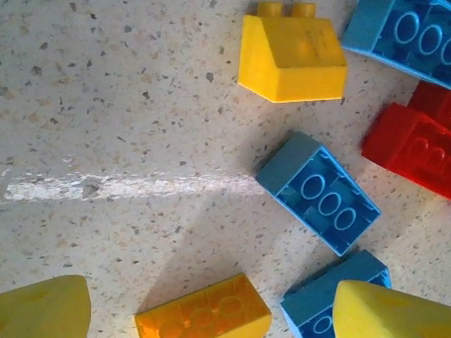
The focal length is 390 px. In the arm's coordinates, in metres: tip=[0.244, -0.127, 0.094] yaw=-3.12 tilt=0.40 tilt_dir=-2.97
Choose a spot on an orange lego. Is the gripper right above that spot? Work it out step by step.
Orange lego: at (203, 324)
Where the gripper would land: (135, 164)
Offset right in the picture ≈ 0.022 m
Offset up in the picture ≈ -0.082 m
Picture right, in the arm's axes = (cos(yaw), sin(yaw)) = (cos(-3.12), sin(-3.12)) = (-1.000, -0.022)
Picture up, in the arm's axes = (-sin(yaw), cos(yaw)) = (0.022, -1.000)
Move = offset right * picture right + offset up * picture up = 0.022 * (-1.000, -0.022) + (-0.082) * (0.022, -1.000) = (-0.024, 0.082) m
Goal = tip + move = (0.244, -0.127) + (-0.024, 0.082) = (0.220, -0.045) m
Length of the move = sqrt((-0.024)^2 + 0.082^2) = 0.085 m
Lined up (within 0.02 m)? 0.085 >= 0.02, so no
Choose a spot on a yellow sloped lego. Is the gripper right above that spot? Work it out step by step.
Yellow sloped lego: at (290, 58)
Where the gripper would land: (135, 164)
Offset right in the picture ≈ 0.054 m
Offset up in the picture ≈ 0.046 m
Picture right, in the arm's axes = (cos(yaw), sin(yaw)) = (cos(-3.12), sin(-3.12)) = (-1.000, -0.022)
Picture up, in the arm's axes = (-sin(yaw), cos(yaw)) = (0.022, -1.000)
Move = offset right * picture right + offset up * picture up = 0.054 * (-1.000, -0.022) + 0.046 * (0.022, -1.000) = (-0.053, -0.047) m
Goal = tip + move = (0.244, -0.127) + (-0.053, -0.047) = (0.191, -0.174) m
Length of the move = sqrt((-0.053)^2 + (-0.047)^2) = 0.071 m
Lined up (within 0.02 m)? 0.071 >= 0.02, so no
